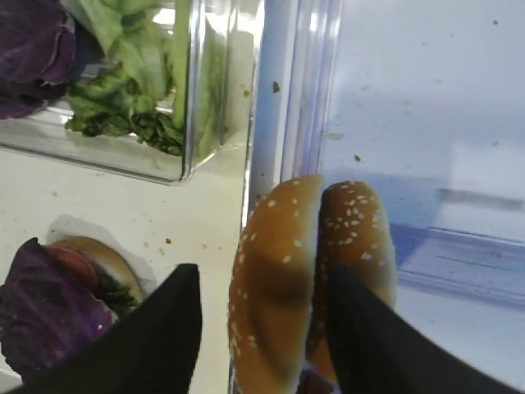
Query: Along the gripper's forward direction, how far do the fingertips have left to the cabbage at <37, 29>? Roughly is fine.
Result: 13 centimeters
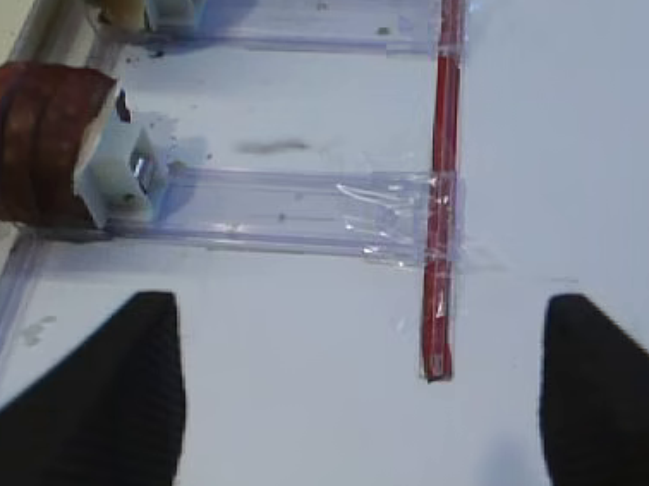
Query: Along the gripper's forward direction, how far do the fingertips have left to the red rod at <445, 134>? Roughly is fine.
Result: 24 centimeters
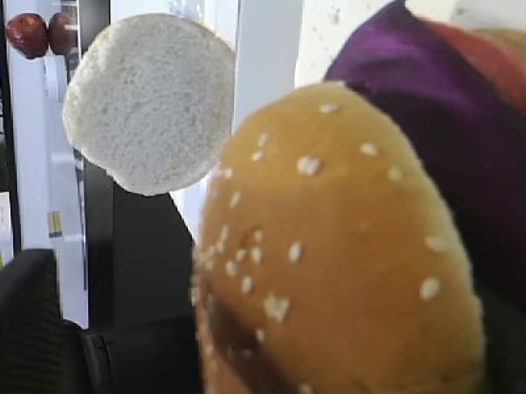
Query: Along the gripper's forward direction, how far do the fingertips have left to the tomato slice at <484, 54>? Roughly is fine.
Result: 3 centimeters
